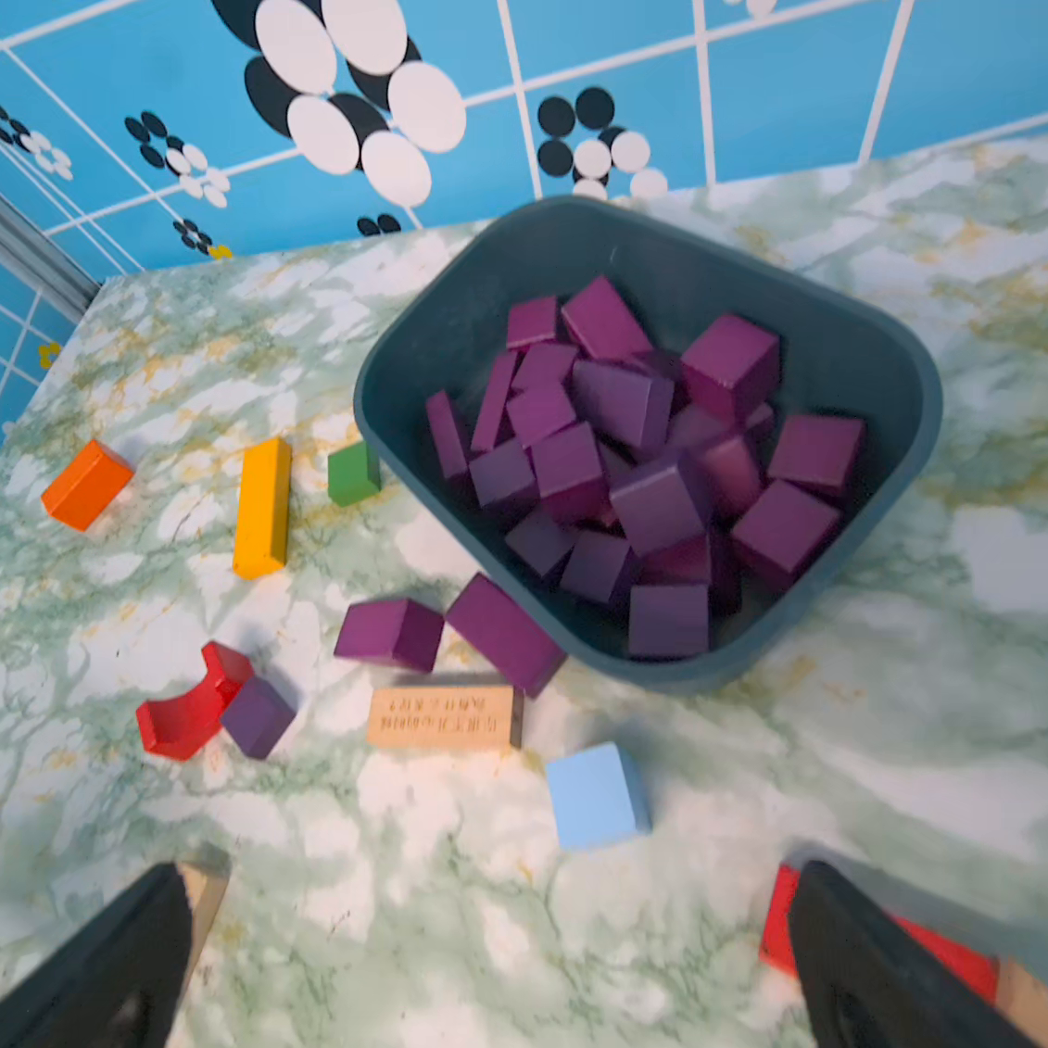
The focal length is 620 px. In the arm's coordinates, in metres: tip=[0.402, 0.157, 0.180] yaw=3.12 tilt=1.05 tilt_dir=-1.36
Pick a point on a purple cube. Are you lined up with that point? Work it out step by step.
Purple cube: at (496, 627)
Going straight down, the gripper lands at: (641, 925)
Gap right in the image: about -0.049 m
Gap up in the image: about 0.112 m
Image right, in the arm's axes = (cos(yaw), sin(yaw)) = (cos(3.12), sin(3.12)) = (-1.000, 0.022)
Image up, in the arm's axes = (-sin(yaw), cos(yaw)) = (-0.022, -1.000)
Move = gap right * image right + gap up * image up = -0.049 * (-1.000, 0.022) + 0.112 * (-0.022, -1.000) = (0.047, -0.113) m
New position = tip + move = (0.402, 0.157) + (0.047, -0.113) = (0.449, 0.044) m
Length of the move = sqrt(0.047^2 + (-0.113)^2) = 0.122 m
Lined up (within 0.02 m)? 0.122 >= 0.02, so no
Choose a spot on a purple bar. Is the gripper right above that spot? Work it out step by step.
Purple bar: at (817, 442)
Going straight down, the gripper lands at: (641, 925)
Gap right in the image: about 0.096 m
Gap up in the image: about 0.157 m
Image right, in the arm's axes = (cos(yaw), sin(yaw)) = (cos(3.12), sin(3.12)) = (-1.000, 0.022)
Image up, in the arm's axes = (-sin(yaw), cos(yaw)) = (-0.022, -1.000)
Move = gap right * image right + gap up * image up = 0.096 * (-1.000, 0.022) + 0.157 * (-0.022, -1.000) = (-0.099, -0.155) m
New position = tip + move = (0.402, 0.157) + (-0.099, -0.155) = (0.303, 0.002) m
Length of the move = sqrt((-0.099)^2 + (-0.155)^2) = 0.184 m
Lined up (within 0.02 m)? 0.184 >= 0.02, so no
